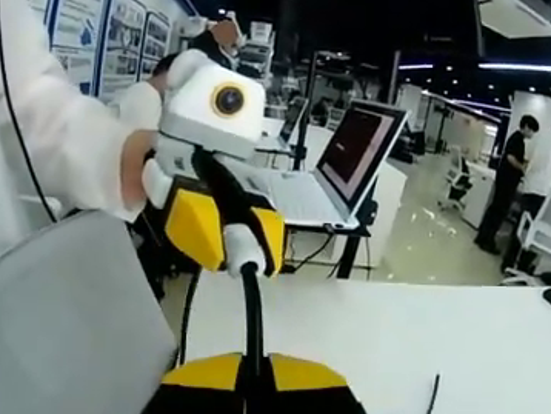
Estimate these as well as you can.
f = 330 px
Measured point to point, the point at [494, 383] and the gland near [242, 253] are 578 mm apart.
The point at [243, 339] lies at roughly 482 mm from the camera.
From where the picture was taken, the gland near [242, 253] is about 150 mm away.
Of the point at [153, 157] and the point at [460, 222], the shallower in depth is the point at [153, 157].
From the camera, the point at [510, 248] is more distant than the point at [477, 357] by 2087 mm.
